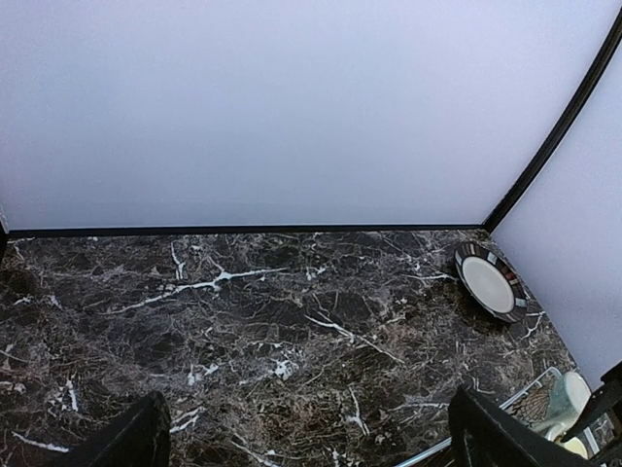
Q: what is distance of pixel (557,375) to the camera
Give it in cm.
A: 53.8 cm
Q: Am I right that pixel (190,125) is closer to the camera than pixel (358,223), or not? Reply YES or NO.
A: YES
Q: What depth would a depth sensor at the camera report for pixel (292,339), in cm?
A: 44.3 cm
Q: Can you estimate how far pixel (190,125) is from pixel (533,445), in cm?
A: 46.2 cm
